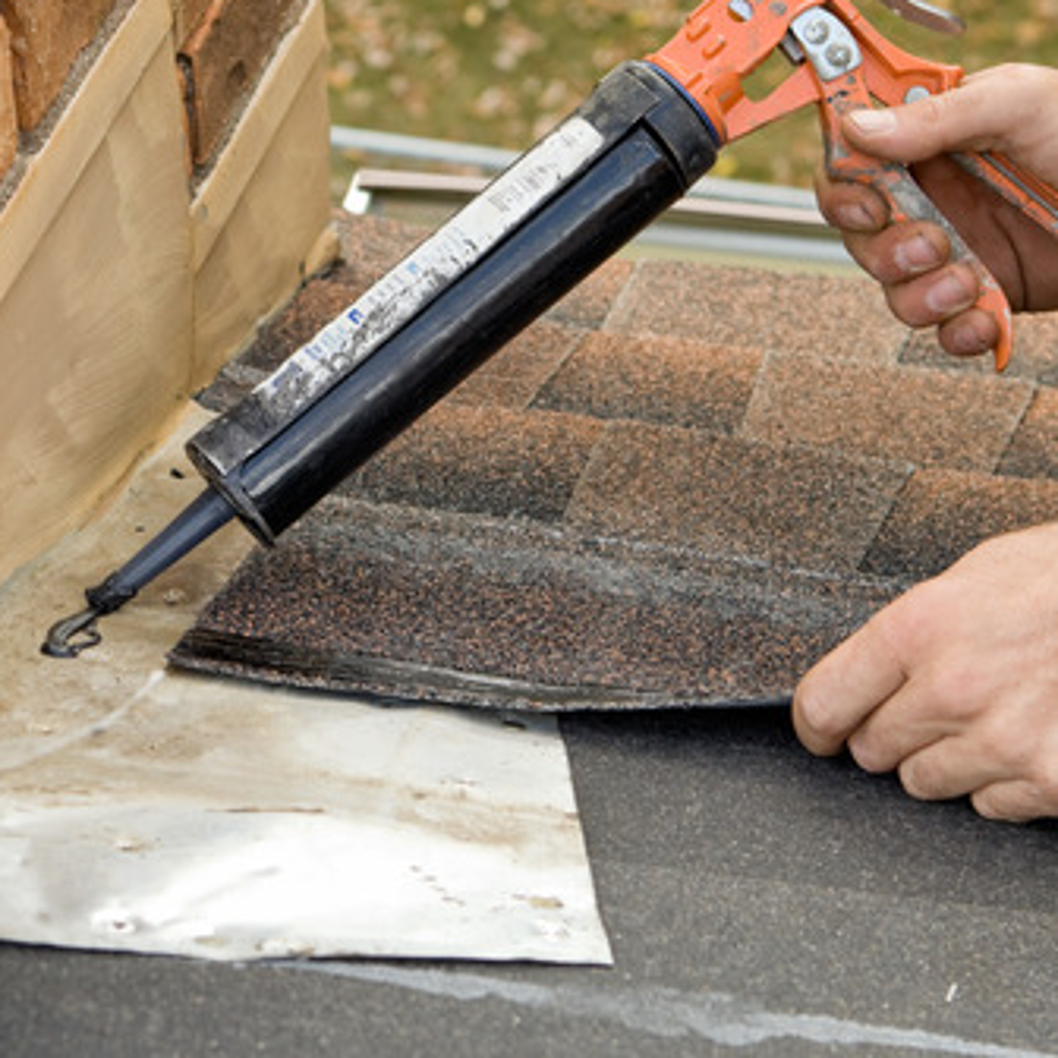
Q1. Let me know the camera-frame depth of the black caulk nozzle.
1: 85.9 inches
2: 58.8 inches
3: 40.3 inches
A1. 3

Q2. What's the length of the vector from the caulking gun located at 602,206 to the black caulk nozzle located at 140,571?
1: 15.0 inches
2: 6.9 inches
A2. 2

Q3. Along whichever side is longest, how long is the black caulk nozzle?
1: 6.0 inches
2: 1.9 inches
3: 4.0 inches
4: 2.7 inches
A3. 4

